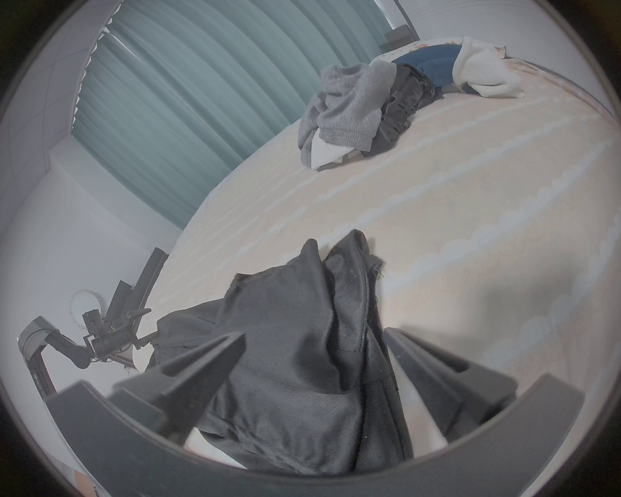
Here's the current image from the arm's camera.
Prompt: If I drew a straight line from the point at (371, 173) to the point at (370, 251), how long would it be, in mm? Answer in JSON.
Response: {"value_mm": 119}

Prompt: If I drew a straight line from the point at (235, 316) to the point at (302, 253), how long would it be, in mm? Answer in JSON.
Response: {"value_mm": 107}

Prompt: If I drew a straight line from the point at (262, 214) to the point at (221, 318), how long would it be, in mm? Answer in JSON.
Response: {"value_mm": 208}

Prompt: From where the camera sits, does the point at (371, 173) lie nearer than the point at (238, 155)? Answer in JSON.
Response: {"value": true}

